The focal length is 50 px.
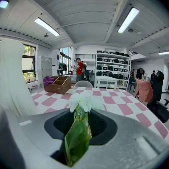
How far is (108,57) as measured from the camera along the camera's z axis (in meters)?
2.595

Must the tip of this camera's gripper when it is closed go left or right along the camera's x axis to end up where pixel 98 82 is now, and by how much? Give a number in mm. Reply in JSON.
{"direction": "right", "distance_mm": 398}

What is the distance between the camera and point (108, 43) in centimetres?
234.2

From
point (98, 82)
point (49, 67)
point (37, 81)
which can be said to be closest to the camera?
point (98, 82)

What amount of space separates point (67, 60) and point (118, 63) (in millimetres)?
5004

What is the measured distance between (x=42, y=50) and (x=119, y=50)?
8596 mm

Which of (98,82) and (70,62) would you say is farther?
(70,62)

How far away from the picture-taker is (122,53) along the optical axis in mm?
2091

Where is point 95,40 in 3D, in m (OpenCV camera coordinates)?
(0.686, -2.667, 2.372)

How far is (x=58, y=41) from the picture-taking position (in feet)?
7.543

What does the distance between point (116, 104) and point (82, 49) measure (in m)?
6.750

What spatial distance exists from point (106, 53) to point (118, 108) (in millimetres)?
2757

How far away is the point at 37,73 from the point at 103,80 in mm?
3460

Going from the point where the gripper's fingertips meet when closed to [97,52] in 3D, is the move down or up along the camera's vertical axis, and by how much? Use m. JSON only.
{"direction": "up", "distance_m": 1.694}

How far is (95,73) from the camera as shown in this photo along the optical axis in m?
2.414

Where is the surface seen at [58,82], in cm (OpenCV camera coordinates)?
(-21.5, -1.7, 37.6)

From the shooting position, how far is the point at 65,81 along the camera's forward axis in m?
0.350

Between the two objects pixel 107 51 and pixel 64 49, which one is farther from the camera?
pixel 64 49

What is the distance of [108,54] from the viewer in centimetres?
222.7

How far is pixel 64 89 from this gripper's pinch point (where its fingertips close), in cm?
26.5

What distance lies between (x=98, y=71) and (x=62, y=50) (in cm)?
448.1

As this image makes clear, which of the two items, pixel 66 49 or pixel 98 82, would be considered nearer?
pixel 98 82

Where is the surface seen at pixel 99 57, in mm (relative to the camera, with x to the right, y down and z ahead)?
(765, -1326, 2275)

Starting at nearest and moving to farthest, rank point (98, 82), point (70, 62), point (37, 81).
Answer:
point (98, 82) < point (37, 81) < point (70, 62)

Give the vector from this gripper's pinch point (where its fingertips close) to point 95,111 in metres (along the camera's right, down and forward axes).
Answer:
(0.032, -0.008, -0.036)

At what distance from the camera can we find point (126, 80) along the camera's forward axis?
229.9 cm

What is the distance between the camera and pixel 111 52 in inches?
86.58
